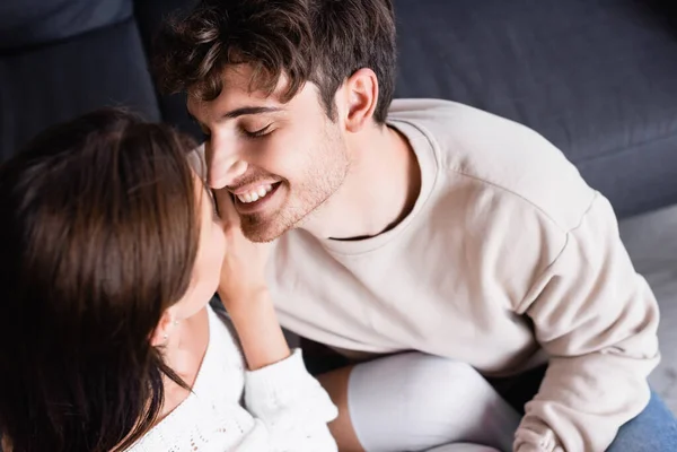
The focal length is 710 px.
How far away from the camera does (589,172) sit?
148cm

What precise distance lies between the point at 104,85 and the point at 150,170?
1.00 m

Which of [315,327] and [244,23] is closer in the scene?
[244,23]

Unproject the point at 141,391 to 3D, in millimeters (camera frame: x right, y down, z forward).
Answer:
(-221, 185, 793)

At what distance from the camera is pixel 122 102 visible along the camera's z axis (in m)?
1.56

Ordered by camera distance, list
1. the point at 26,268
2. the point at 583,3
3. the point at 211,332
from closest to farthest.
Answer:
the point at 26,268
the point at 211,332
the point at 583,3

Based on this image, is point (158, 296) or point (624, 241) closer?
point (158, 296)

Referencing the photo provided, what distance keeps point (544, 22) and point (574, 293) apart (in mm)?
831

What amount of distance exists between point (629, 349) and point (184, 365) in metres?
0.68

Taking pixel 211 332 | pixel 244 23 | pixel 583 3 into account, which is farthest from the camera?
pixel 583 3

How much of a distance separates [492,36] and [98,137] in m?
1.16

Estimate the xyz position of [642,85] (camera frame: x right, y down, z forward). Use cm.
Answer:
(66, -30, 153)

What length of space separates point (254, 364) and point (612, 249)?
568mm

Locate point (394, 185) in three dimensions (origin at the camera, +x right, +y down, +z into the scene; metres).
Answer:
(0.09, -0.06, 1.08)

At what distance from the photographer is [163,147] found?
72 cm

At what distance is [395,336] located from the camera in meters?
1.24

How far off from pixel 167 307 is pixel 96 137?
0.64 feet

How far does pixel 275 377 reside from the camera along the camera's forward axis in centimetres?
107

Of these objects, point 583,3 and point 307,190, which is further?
point 583,3

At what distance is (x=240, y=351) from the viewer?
115 cm

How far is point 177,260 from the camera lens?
0.71 meters

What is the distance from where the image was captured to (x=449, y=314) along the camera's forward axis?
3.84 ft

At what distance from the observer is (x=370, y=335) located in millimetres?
1260
